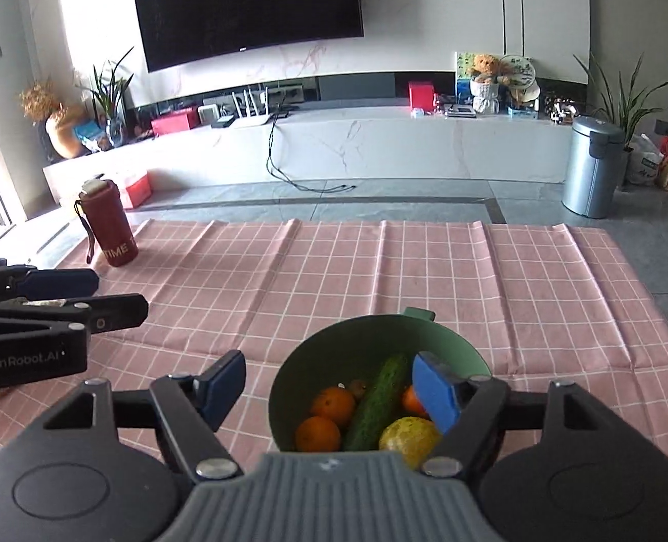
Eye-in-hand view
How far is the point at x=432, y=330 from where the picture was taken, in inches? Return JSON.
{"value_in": 14.1}
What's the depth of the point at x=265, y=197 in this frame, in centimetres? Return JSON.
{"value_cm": 176.9}
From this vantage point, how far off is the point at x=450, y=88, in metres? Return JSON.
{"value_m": 1.711}
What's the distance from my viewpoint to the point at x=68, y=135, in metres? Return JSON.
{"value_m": 1.873}
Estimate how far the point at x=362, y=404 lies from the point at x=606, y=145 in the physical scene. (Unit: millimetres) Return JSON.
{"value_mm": 1446}
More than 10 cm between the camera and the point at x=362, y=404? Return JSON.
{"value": true}
